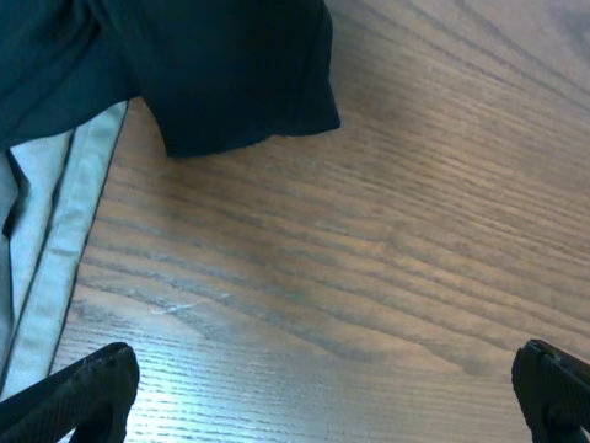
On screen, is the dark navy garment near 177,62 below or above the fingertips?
above
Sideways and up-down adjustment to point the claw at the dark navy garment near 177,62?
left 6.7 centimetres and up 5.8 centimetres
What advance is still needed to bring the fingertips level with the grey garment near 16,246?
8.0 centimetres
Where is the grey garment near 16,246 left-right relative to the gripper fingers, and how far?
left 13.6 centimetres
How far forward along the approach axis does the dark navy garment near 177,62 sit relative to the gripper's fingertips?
12.0 centimetres
